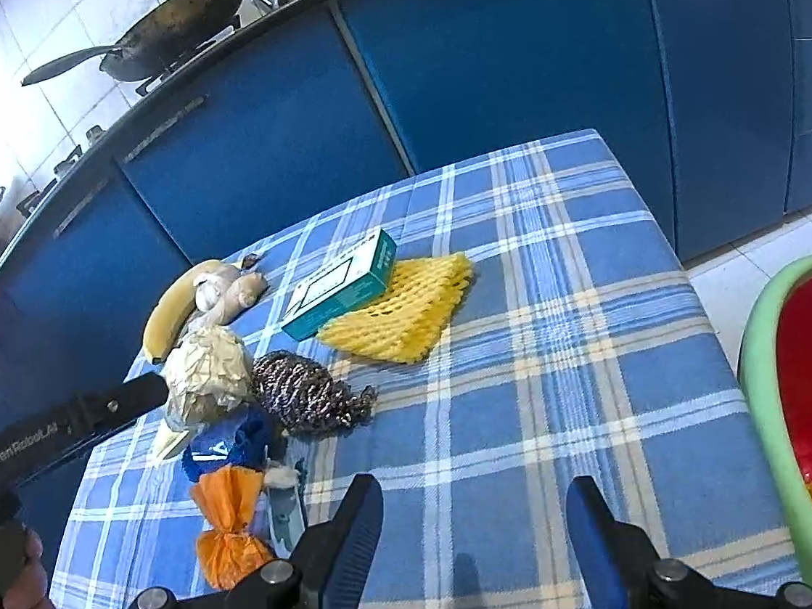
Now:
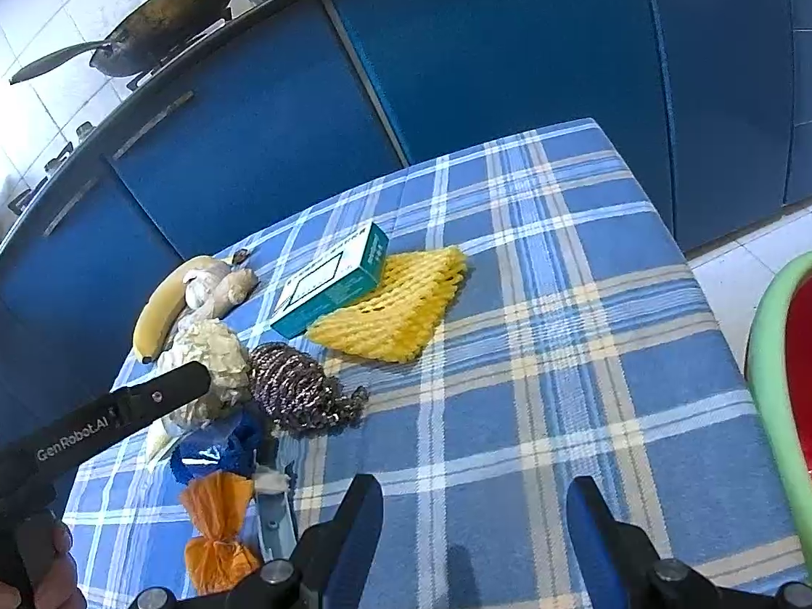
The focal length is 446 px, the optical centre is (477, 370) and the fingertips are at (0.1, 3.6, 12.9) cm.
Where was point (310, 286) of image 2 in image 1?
[320, 290]
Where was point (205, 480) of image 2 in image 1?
[215, 475]
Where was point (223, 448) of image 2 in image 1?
[231, 443]
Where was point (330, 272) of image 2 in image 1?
[340, 277]
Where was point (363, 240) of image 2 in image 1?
[372, 246]
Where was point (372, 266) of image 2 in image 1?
[381, 271]
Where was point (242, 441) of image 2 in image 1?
[250, 436]
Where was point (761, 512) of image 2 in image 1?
[752, 503]
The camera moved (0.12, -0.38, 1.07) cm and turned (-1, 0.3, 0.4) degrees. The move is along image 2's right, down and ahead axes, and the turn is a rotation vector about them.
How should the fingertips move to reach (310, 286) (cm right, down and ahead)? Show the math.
Match in image 1: (320, 290)
Lens distortion: small
With the camera's turn undone = (320, 290) rotated by (1, -0.3, -0.4) degrees = (316, 283)
Parallax in x = 316 − 310 = 6 px, too small to triangulate
Estimated depth ≈ 27.6 cm
Right of the camera ≈ -11.0 cm
Down from the camera ≈ -5.6 cm
Offset = (right, down, depth) − fingertips = (-11.0, -5.6, 27.6) − (0.1, 3.6, 12.9) = (-11.1, -9.2, 14.7) cm
Would the fingertips close on that exact spot? no
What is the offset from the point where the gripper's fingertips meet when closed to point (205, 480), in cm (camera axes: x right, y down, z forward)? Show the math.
Match in image 1: (215, 475)
Lens distortion: too large to triangulate
Estimated depth ≈ 18.2 cm
Right of the camera ≈ -13.1 cm
Down from the camera ≈ 5.3 cm
Offset = (right, down, depth) − fingertips = (-13.1, 5.3, 18.2) − (0.1, 3.6, 12.9) = (-13.2, 1.7, 5.3) cm
Would the fingertips close on that exact spot? no
